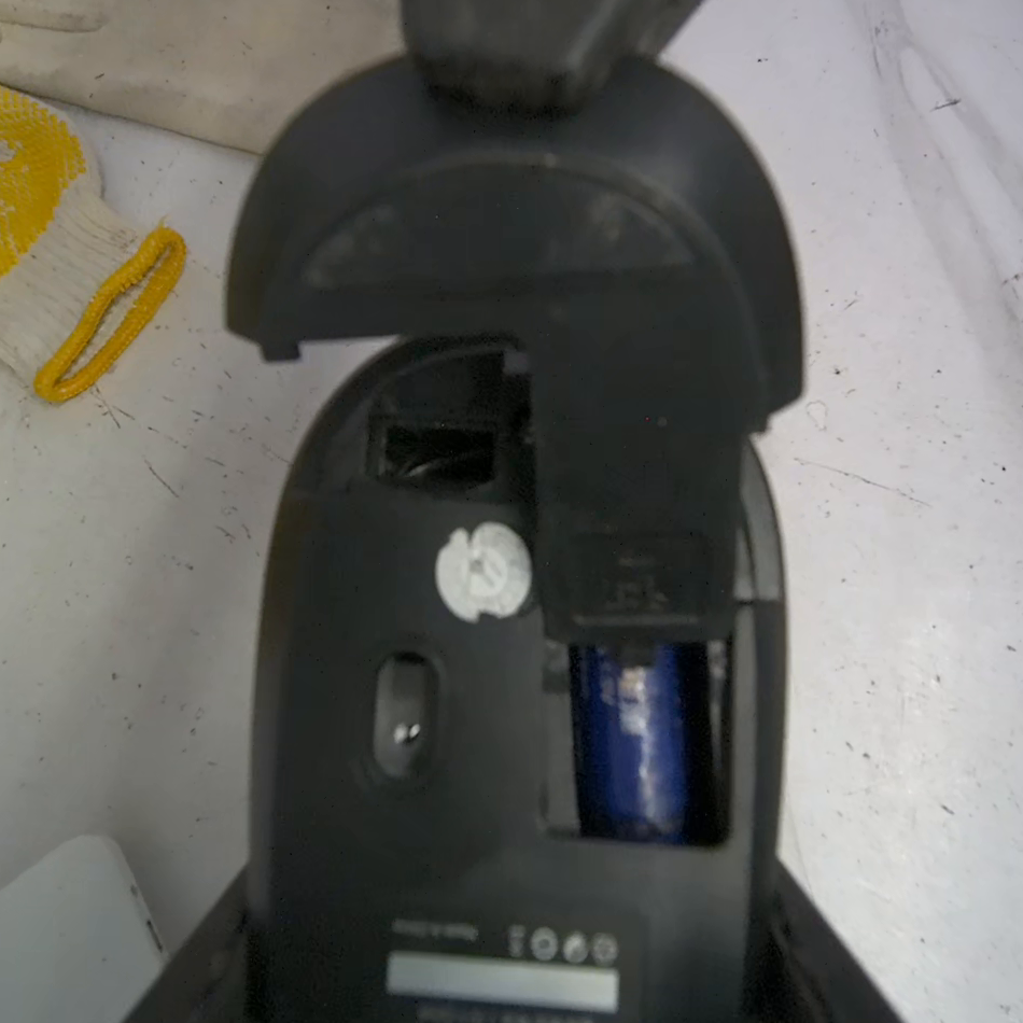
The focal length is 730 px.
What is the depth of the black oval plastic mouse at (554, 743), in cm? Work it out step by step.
Actual size ≈ 5.5 cm
Edges: (255, 734), (780, 751)
Size in pixels = √((780 − 255)² + (751 − 734)²) = 525 px
Depth = focal length × actual size / size in pixels = 730 × 5.5 / 525 = 7.6 cm
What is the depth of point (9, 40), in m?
0.332
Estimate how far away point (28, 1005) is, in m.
0.188
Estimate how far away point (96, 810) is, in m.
0.216
